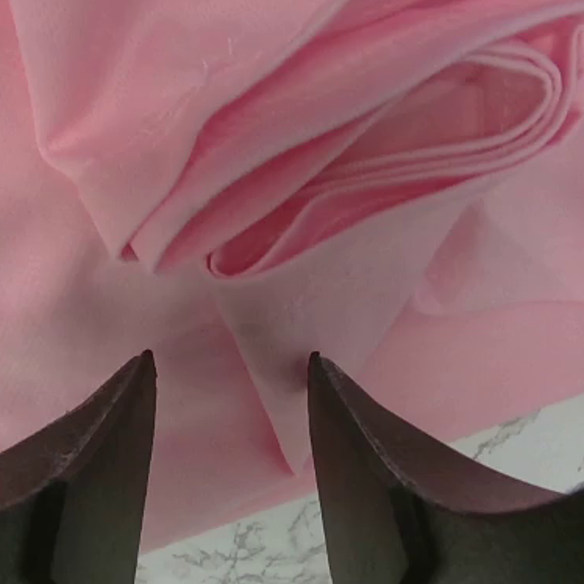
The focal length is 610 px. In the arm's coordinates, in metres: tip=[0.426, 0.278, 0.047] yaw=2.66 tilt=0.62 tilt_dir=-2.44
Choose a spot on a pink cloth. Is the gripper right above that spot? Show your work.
Pink cloth: at (422, 146)
Where the gripper would land: (215, 348)
Offset right in the image ≈ 0.048 m
Offset up in the image ≈ 0.053 m
Image right, in the arm's axes = (cos(yaw), sin(yaw)) = (cos(2.66), sin(2.66)) = (-0.886, 0.463)
Image up, in the arm's axes = (-sin(yaw), cos(yaw)) = (-0.463, -0.886)
Move = offset right × image right + offset up × image up = 0.048 × (-0.886, 0.463) + 0.053 × (-0.463, -0.886) = (-0.067, -0.025) m
Target = tip + move = (0.426, 0.278) + (-0.067, -0.025) = (0.359, 0.253) m
Length of the move = √((-0.067)² + (-0.025)²) = 0.072 m
Lined up (within 0.02 m)? 0.072 ≥ 0.02, so no
